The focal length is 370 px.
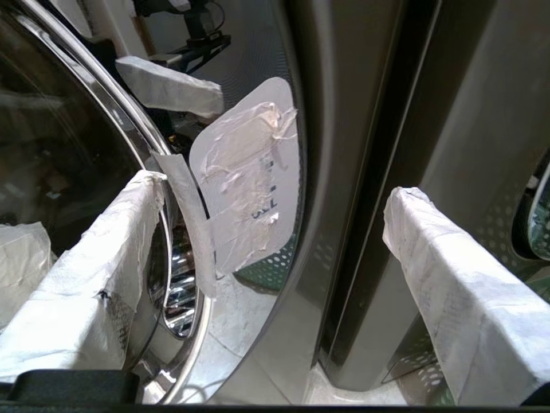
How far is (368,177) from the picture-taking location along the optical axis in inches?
10.89

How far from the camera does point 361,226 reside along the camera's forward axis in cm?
31.1

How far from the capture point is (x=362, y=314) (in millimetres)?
422

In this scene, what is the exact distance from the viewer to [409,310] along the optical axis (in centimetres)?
42.8

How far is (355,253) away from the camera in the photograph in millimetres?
340

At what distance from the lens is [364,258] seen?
0.344 m
